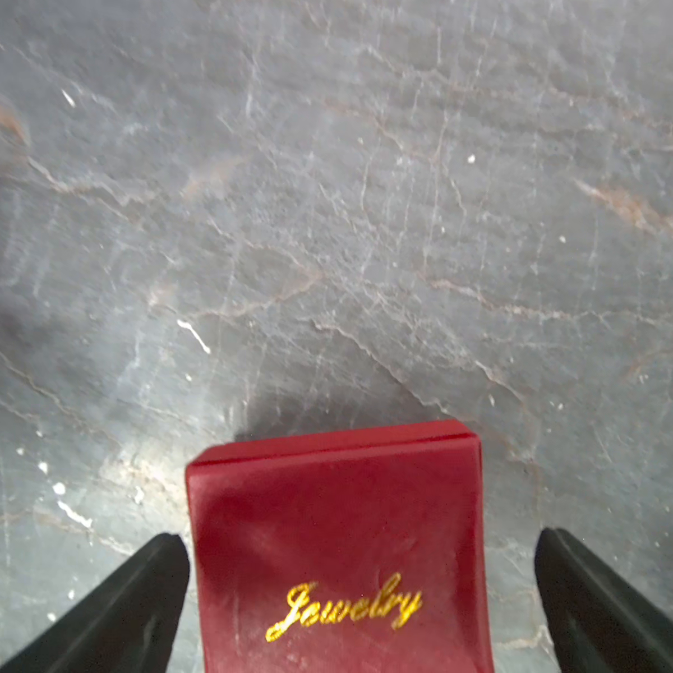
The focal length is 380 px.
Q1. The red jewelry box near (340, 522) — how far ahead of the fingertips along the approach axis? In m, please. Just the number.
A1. 0.009

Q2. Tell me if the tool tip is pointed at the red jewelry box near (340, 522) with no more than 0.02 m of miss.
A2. Yes

